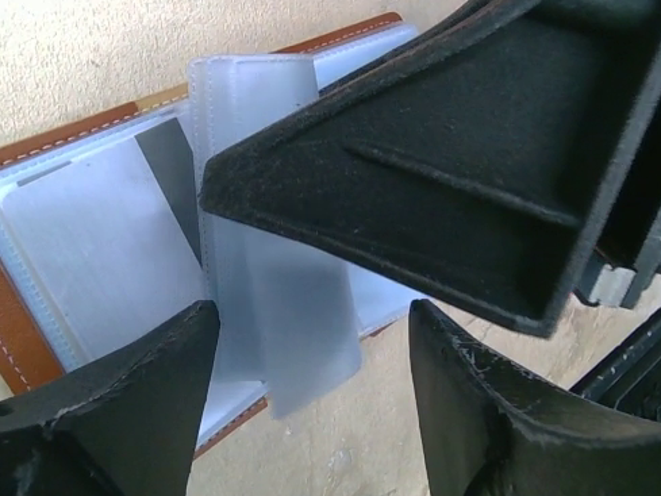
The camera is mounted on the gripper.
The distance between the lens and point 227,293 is 0.151 m.
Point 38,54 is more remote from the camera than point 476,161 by 0.026 m.
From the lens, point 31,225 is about 0.128 m away.
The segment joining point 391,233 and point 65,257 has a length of 0.083 m.
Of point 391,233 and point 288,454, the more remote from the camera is point 288,454.
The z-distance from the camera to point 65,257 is 0.133 m.
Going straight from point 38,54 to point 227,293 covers 0.078 m.
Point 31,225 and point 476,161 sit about 0.106 m from each other.
